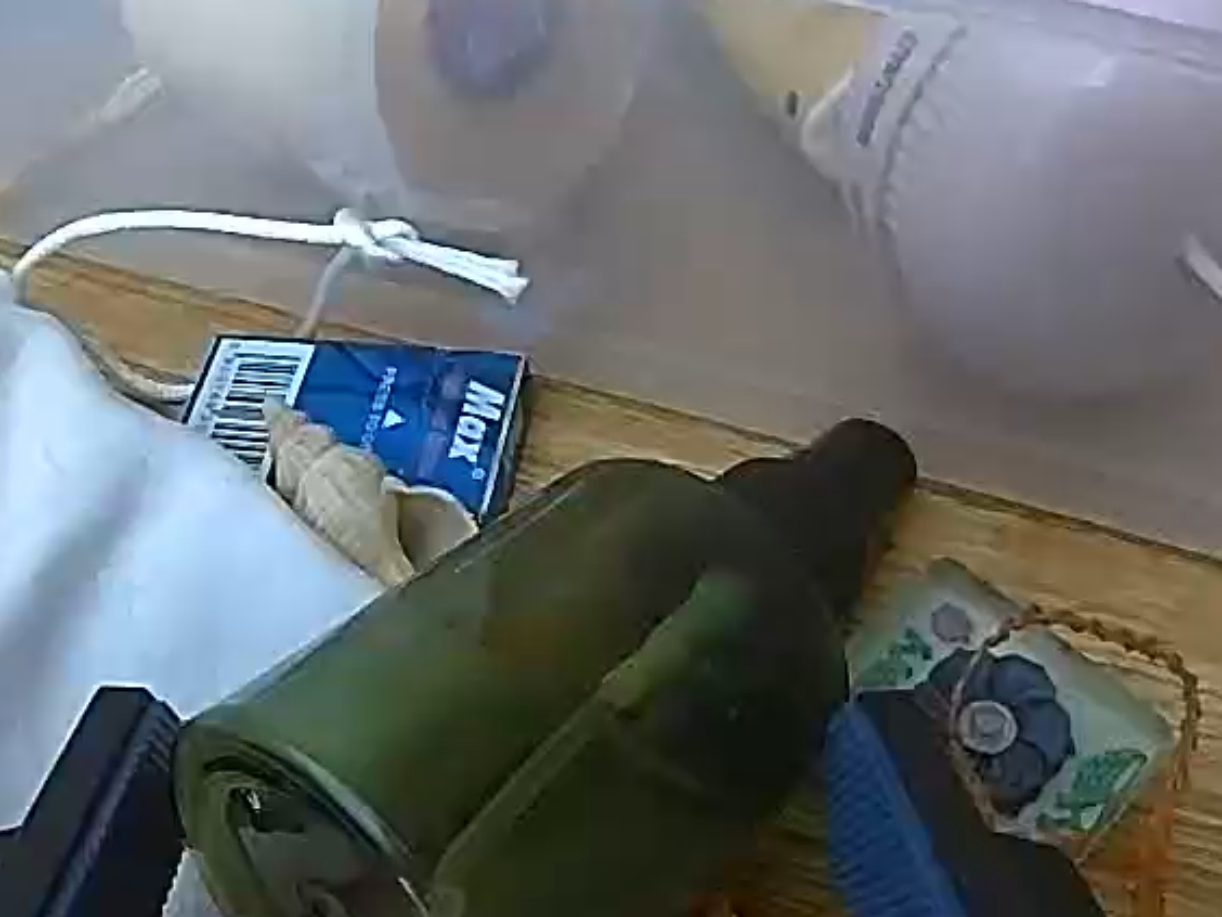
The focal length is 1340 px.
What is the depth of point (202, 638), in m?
0.13
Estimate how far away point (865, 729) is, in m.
0.10
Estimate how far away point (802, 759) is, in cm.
11.6
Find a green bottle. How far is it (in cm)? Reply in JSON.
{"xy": [486, 794], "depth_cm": 9.5}
